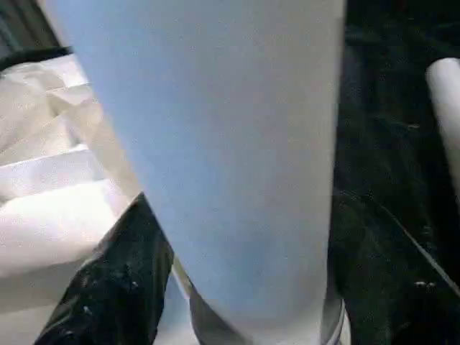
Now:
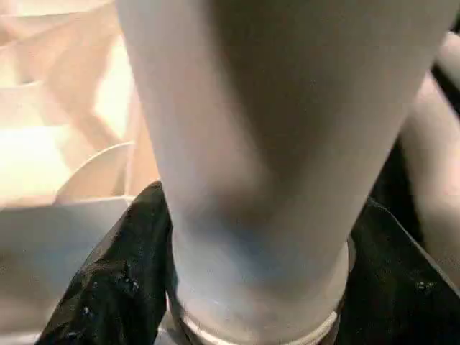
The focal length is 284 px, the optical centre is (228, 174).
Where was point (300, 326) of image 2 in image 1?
out of view
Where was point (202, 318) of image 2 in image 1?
out of view
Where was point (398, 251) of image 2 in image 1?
on the gripper
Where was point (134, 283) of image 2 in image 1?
on the gripper
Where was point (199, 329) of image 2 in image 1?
out of view
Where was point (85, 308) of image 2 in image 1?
on the gripper
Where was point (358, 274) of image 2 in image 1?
on the gripper
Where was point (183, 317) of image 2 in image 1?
out of view
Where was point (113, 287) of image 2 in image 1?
on the gripper
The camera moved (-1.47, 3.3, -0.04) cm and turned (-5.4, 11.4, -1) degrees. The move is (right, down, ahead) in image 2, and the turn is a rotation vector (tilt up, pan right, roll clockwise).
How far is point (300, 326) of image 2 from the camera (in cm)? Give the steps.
In image 1: out of view, so can't triangulate
Depth ≈ 7.8 cm
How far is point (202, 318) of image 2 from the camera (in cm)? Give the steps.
In image 1: out of view, so can't triangulate
Depth ≈ 7.8 cm
